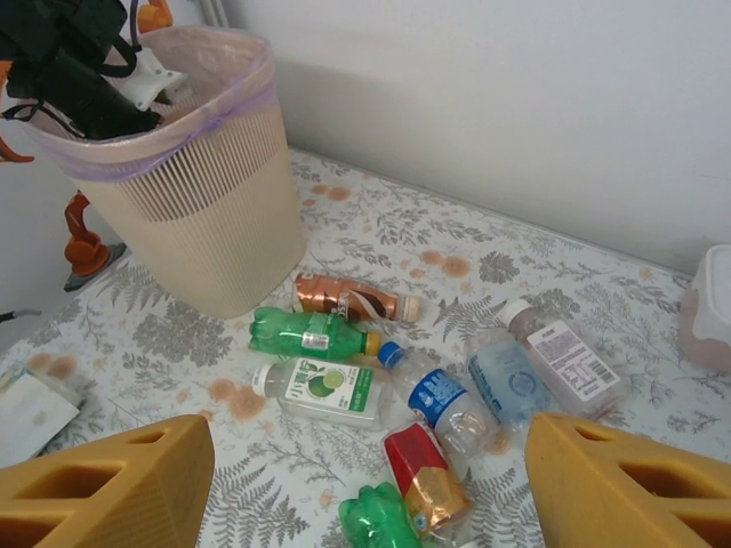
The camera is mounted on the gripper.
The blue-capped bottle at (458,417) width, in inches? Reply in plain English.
I'd put it at 2.0 in.
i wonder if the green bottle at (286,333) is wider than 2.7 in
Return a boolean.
False
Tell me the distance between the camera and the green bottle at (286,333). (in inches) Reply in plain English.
That's 21.3 in.
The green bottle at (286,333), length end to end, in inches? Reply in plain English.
close to 6.3 in
